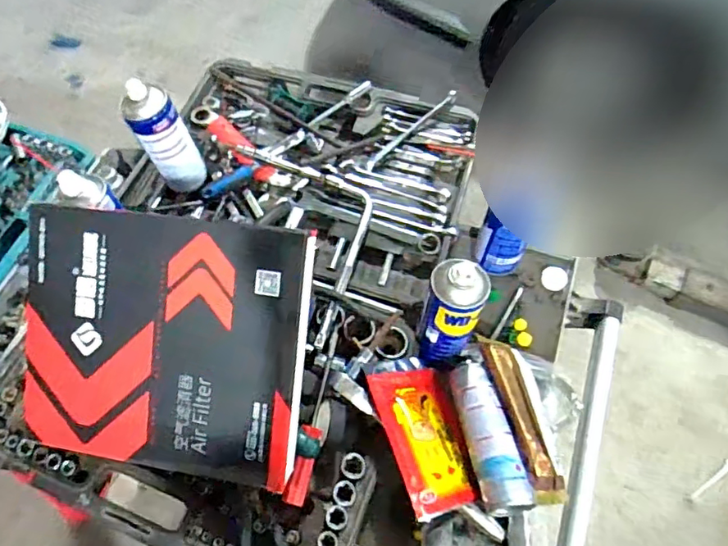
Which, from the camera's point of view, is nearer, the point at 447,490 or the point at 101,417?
the point at 101,417

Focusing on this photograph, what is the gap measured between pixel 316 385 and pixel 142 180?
439mm

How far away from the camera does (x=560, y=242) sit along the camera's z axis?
74.18 inches

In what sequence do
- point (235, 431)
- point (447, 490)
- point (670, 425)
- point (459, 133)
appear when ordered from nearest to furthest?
point (235, 431)
point (447, 490)
point (459, 133)
point (670, 425)

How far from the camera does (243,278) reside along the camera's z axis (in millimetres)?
511

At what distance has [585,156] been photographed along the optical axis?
1.783 meters

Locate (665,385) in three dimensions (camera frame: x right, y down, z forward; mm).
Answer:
(857, 323, 1624)

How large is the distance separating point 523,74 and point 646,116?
17.68 inches

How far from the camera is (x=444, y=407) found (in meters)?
0.683

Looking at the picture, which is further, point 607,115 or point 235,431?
point 607,115

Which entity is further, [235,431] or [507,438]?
[507,438]

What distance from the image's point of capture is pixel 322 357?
661 mm

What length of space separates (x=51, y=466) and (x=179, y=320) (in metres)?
0.253

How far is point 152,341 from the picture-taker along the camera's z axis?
0.532 metres

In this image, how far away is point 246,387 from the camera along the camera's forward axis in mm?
524

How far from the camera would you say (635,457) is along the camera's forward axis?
60.96 inches

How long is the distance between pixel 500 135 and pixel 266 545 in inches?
69.45

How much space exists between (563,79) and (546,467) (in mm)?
1549

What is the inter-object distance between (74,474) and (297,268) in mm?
362

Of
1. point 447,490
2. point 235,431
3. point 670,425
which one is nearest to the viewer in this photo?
point 235,431

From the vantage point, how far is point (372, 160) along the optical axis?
0.835 metres

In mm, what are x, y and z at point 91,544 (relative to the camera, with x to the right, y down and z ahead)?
(-669, 668, 1273)

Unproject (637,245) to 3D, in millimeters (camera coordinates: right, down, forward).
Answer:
(792, -80, 1647)
